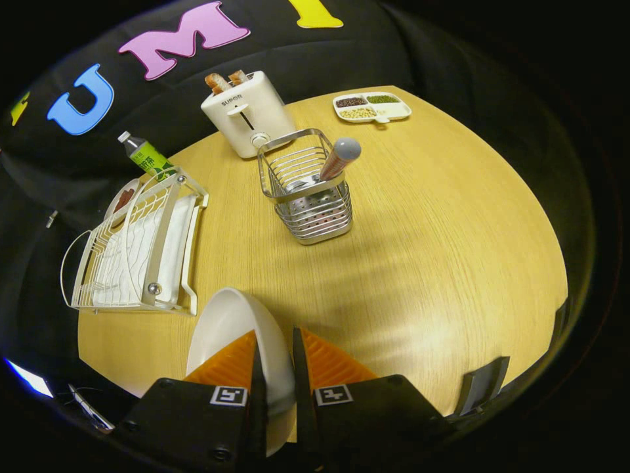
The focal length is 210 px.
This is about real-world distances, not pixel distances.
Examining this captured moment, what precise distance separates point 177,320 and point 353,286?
0.25 m

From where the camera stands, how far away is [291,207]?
19.9cm

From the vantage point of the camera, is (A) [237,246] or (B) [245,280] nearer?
(B) [245,280]

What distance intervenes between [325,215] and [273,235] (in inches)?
3.59

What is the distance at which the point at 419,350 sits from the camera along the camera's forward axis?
0.519 feet

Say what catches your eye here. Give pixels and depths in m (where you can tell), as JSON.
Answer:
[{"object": "pale wooden worktop", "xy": [447, 263], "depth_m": 0.197}, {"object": "white wire dish rack", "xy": [138, 253]}]

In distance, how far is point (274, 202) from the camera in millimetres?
183

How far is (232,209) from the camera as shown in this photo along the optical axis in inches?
12.67

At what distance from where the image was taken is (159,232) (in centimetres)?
21.9

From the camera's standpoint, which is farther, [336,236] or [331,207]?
[336,236]

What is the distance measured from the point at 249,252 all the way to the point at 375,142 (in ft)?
0.93

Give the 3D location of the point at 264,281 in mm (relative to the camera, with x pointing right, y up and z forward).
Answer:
(-58, -60, 241)

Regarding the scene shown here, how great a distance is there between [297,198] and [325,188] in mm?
32

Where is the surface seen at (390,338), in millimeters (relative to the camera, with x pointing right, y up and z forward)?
(75, -108, 173)

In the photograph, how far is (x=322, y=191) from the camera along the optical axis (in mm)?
188

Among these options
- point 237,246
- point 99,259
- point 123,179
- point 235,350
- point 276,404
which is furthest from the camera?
point 123,179

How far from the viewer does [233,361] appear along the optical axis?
0.287 feet

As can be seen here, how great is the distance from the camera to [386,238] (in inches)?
9.08
